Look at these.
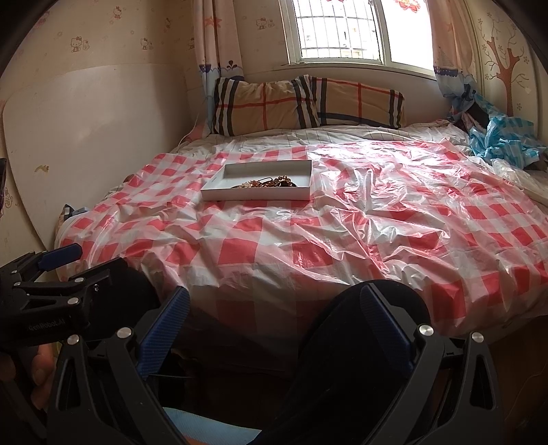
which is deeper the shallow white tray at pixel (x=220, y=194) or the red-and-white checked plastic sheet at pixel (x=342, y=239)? The shallow white tray
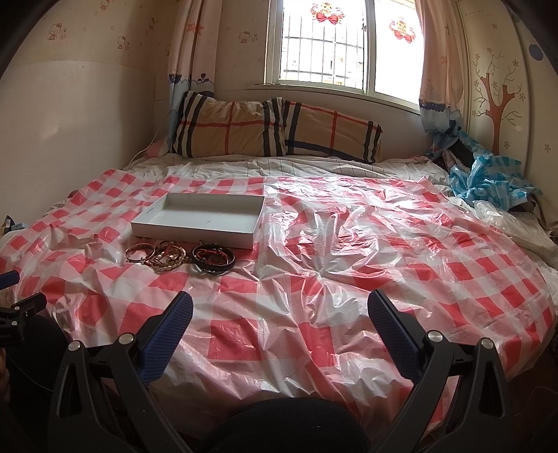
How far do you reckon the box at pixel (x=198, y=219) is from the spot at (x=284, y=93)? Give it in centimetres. 102.6 centimetres
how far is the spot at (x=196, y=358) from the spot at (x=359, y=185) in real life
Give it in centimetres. 74.8 centimetres
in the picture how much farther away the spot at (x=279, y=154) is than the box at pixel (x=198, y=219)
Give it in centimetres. 58.7 centimetres
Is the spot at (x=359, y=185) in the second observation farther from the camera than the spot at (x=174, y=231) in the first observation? Yep
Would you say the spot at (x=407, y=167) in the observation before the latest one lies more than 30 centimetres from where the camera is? Yep
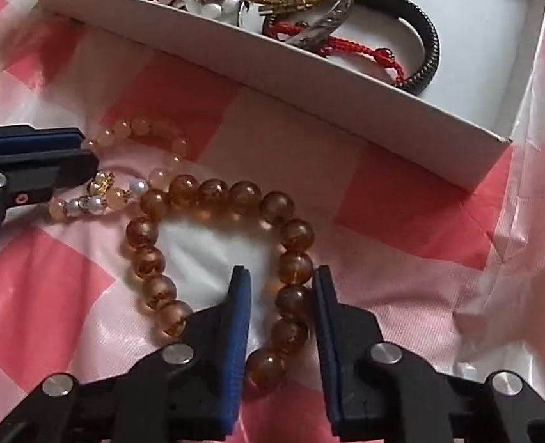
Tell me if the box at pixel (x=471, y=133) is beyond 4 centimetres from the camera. Yep
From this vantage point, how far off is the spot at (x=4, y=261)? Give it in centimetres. 13.1 centimetres
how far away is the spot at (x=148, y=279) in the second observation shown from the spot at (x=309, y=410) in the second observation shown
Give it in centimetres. 28.9 centimetres
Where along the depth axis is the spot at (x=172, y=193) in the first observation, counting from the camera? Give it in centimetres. 60.2 centimetres
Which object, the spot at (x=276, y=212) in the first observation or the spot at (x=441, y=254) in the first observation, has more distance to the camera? The spot at (x=276, y=212) in the first observation
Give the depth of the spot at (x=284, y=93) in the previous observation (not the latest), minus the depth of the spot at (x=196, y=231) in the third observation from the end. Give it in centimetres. 69.6 centimetres
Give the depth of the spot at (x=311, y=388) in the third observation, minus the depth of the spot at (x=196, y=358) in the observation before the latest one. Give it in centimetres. -6.8 centimetres
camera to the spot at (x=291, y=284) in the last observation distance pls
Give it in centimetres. 12.3 centimetres
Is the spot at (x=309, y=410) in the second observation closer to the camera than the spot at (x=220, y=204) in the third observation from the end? Yep
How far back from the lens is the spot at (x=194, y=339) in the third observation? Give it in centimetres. 8.7 centimetres
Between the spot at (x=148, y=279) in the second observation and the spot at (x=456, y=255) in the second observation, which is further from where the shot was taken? The spot at (x=456, y=255) in the second observation
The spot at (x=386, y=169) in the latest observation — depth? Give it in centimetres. 13.7 centimetres
